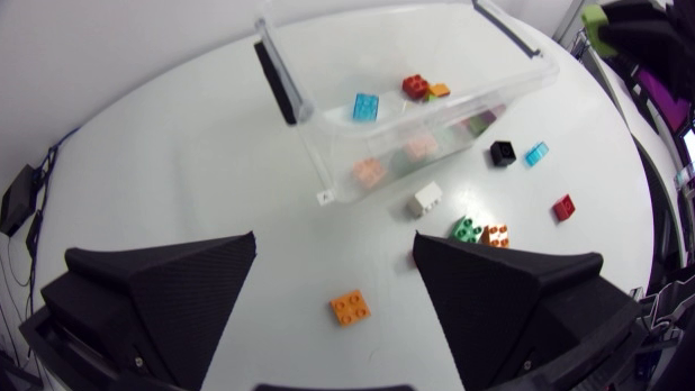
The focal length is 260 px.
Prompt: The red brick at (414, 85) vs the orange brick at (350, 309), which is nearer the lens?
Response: The orange brick.

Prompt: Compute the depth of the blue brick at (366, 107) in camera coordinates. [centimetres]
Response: Approx. 32.3 cm.

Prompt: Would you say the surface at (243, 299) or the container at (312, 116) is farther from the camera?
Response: The surface at (243, 299).

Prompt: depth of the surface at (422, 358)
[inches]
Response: Approx. 9.4 in.

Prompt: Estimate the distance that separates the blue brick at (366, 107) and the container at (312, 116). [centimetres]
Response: Approx. 20.7 cm.

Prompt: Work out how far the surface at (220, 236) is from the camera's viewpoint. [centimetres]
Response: Approx. 27.6 cm.

